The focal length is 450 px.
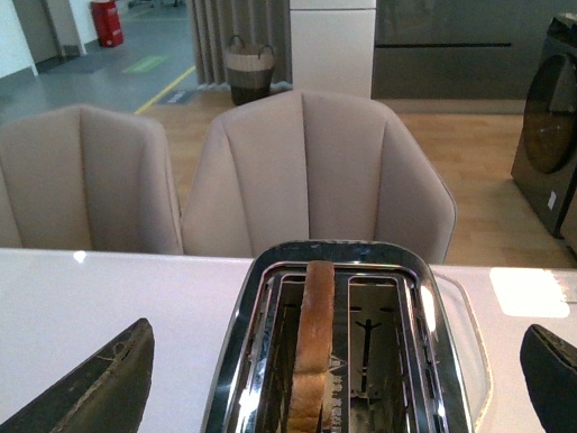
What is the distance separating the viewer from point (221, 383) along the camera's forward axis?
10.71 inches

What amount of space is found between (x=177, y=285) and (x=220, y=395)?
1.371 feet

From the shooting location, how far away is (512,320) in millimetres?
568

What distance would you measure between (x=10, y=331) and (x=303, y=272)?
0.455 meters

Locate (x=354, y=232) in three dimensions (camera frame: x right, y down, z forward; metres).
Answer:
(0.133, 0.033, 0.900)

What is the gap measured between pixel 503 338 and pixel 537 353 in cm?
51.5

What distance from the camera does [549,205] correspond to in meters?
2.154

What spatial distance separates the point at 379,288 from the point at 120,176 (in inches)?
24.35

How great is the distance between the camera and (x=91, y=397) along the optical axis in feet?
0.243

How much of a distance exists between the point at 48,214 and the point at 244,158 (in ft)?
1.308

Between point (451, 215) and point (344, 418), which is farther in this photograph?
point (451, 215)

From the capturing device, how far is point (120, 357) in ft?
0.275

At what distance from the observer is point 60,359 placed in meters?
0.544

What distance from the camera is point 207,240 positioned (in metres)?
0.777

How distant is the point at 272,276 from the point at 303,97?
0.588m

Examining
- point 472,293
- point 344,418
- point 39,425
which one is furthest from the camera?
point 472,293

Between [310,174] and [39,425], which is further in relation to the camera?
[310,174]

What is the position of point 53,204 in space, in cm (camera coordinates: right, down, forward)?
(-45.3, -2.2, 87.1)

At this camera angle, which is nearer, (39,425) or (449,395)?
(39,425)

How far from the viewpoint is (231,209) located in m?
0.824

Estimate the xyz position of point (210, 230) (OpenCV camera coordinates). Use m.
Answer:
(-0.136, 0.025, 0.784)

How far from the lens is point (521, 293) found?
0.611 metres

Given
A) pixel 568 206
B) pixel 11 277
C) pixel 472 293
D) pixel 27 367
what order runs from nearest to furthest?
pixel 27 367 < pixel 472 293 < pixel 11 277 < pixel 568 206
